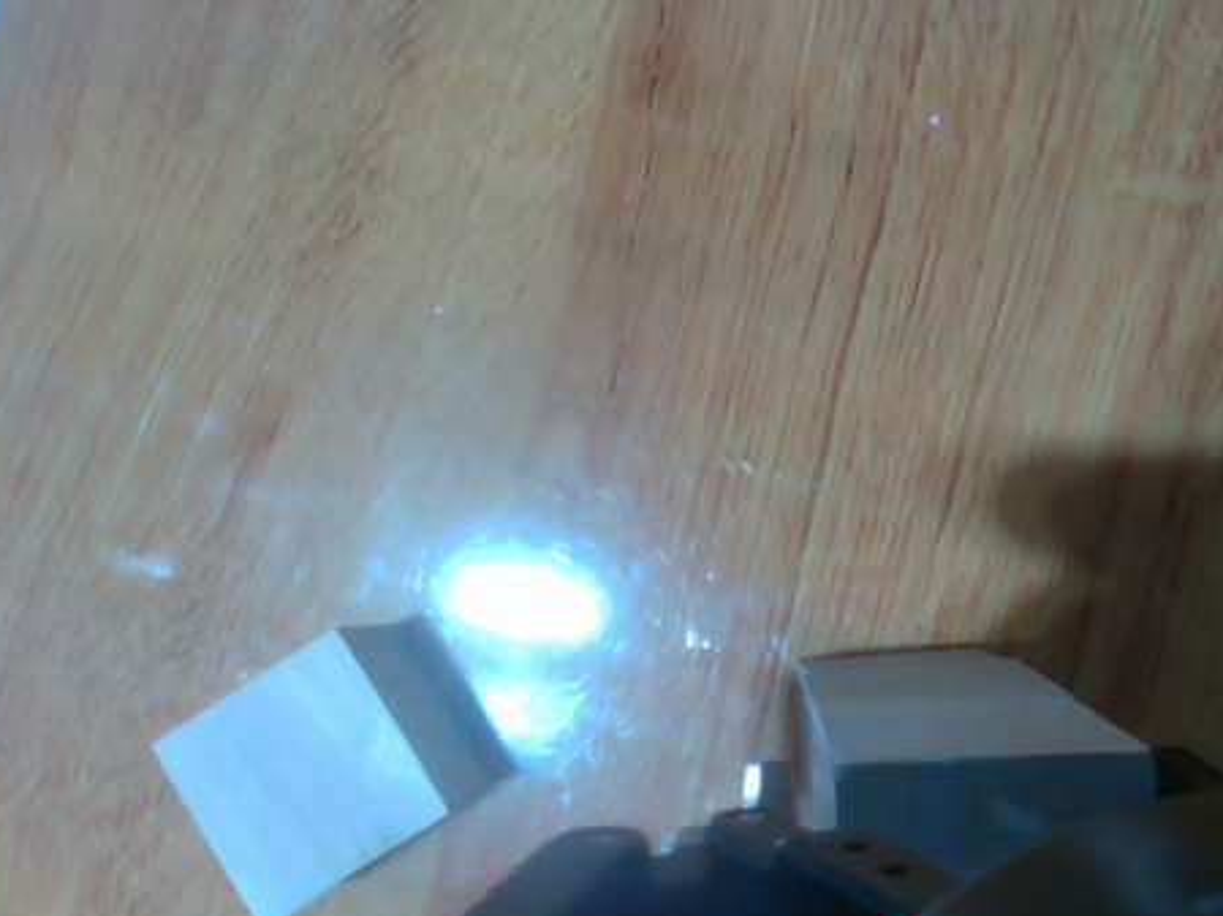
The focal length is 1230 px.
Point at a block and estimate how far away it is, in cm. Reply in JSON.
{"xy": [346, 748], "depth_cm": 28.1}
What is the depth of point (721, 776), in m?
0.331
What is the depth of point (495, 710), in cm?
33.1
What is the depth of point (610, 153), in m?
0.341
